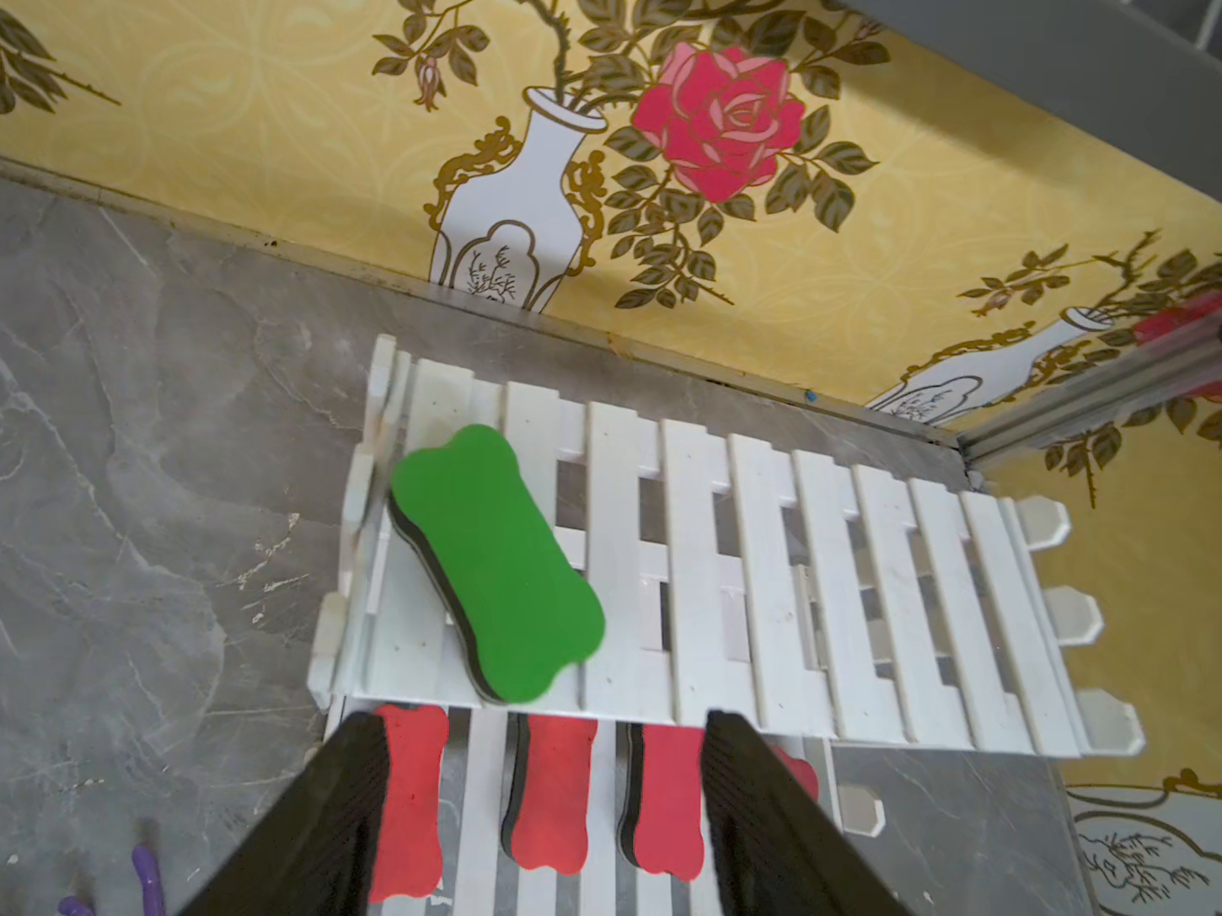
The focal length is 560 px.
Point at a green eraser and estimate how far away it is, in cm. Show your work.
Location: (523, 602)
Edge pixels: (441, 591), (554, 535)
Span in pixels = sqrt((554 - 441)**2 + (591 - 535)**2) = 126 px
Physical span ~ 3.5 cm
Depth = focal length * physical span / span in pixels = 560 * 3.5 / 126 = 15.6 cm
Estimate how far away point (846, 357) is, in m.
0.637
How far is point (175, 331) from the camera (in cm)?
45.7
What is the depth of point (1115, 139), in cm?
23.9
